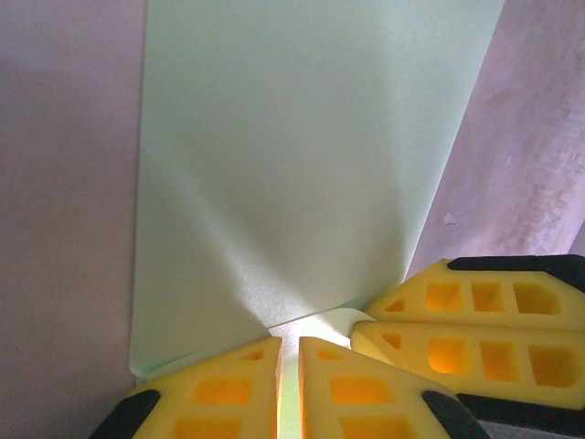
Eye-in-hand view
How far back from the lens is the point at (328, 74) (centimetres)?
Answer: 7.0 cm
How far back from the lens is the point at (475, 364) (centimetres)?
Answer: 9.1 cm
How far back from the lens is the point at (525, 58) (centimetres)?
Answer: 13.2 cm
